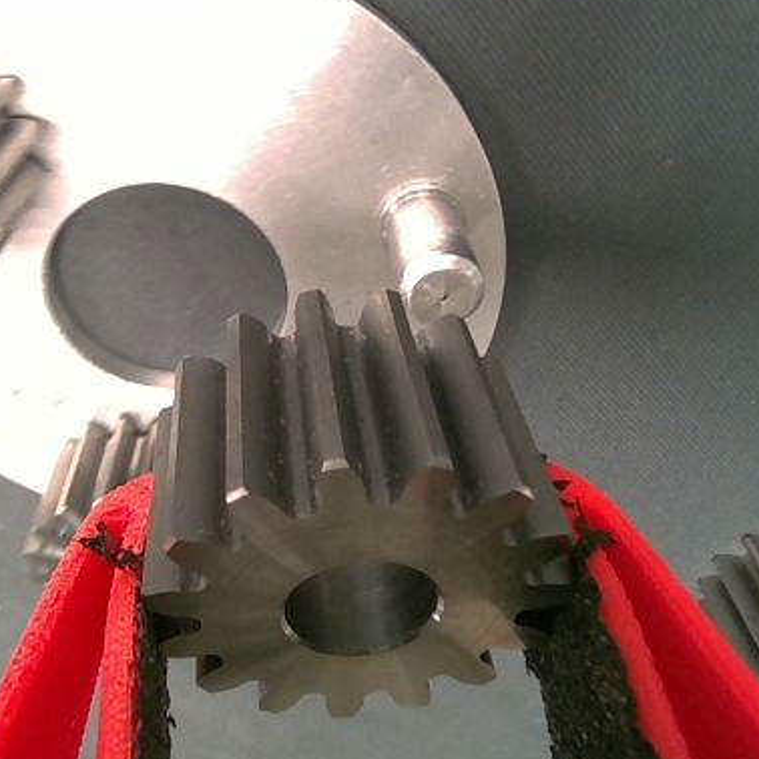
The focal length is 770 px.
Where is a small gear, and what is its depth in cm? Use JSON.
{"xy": [358, 521], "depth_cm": 6.9}
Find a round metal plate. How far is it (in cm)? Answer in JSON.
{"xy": [189, 61], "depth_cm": 13.0}
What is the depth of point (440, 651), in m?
0.08
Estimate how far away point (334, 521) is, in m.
0.07
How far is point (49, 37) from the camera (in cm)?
12.7
